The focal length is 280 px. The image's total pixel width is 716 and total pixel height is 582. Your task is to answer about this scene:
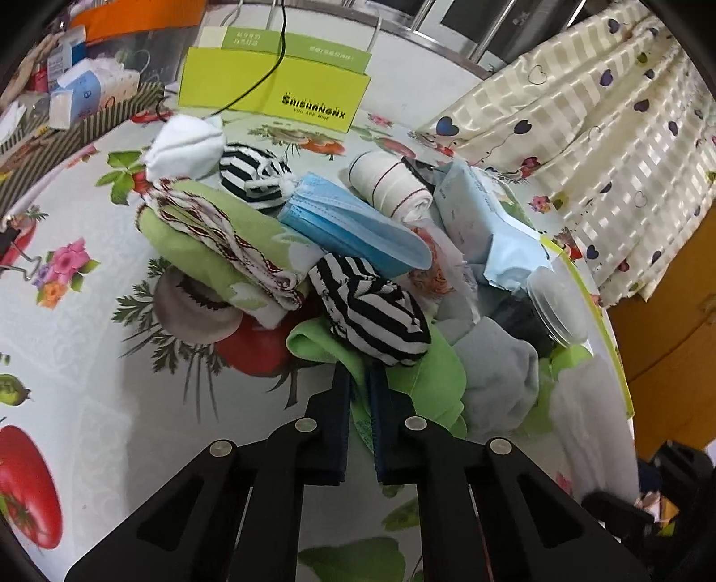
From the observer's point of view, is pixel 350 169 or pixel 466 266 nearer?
pixel 466 266

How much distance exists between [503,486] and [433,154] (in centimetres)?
53.6

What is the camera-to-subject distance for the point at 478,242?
0.20 m

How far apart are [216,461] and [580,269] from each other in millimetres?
553

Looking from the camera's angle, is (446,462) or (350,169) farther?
(350,169)

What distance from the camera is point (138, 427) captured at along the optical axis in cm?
8.2

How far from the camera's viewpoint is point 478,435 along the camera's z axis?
13.4 cm

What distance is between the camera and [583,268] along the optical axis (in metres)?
0.37

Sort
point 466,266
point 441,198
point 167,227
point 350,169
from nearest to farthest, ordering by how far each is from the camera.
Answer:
point 167,227, point 466,266, point 350,169, point 441,198

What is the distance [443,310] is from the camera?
148 millimetres

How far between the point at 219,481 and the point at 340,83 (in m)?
0.41

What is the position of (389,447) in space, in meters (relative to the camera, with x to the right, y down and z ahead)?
(0.010, 0.043, 0.073)

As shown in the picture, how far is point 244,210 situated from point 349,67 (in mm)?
298

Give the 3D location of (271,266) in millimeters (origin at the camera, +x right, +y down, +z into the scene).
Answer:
(-37, -15, 118)

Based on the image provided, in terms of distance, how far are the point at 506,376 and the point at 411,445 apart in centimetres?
8.0

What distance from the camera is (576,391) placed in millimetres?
81

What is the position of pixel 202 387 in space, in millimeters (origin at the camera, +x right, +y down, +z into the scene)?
(-69, 39, 106)

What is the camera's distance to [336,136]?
33.4cm

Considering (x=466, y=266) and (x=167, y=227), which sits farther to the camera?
(x=466, y=266)

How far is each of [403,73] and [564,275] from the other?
0.48 m

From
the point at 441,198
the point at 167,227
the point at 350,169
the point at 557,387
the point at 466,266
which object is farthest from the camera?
the point at 441,198

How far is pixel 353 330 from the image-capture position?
11.2 centimetres

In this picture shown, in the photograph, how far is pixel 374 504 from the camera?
0.332 ft
